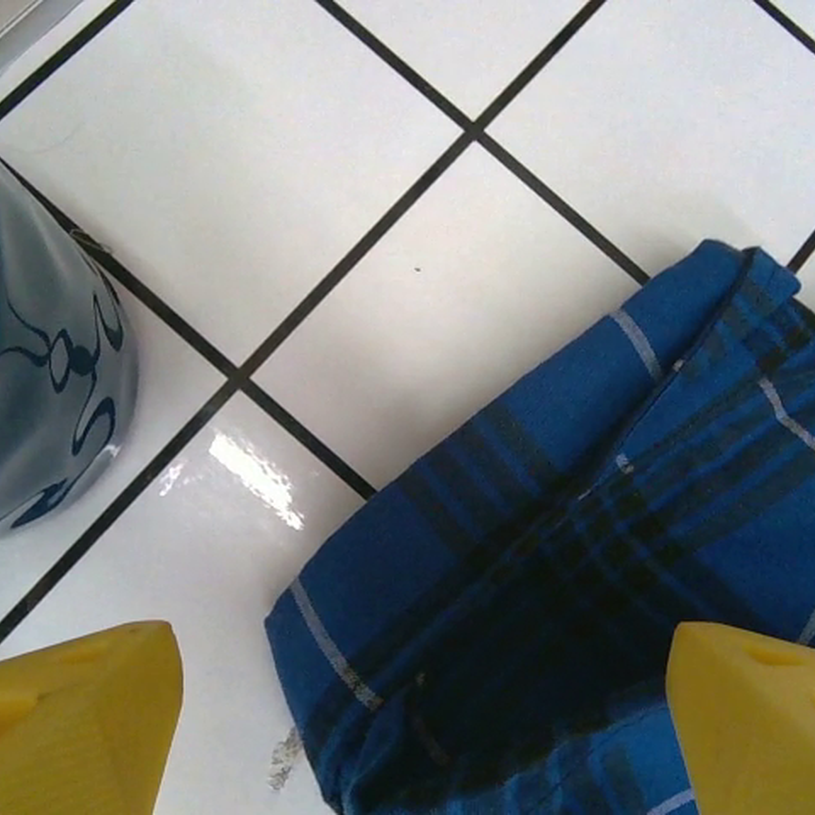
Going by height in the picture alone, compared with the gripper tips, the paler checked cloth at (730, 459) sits higher.
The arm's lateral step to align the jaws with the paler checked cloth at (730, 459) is 81 millimeters to the right.
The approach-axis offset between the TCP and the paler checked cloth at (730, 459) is 83 millimeters.
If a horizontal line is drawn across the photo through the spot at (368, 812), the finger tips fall above it.
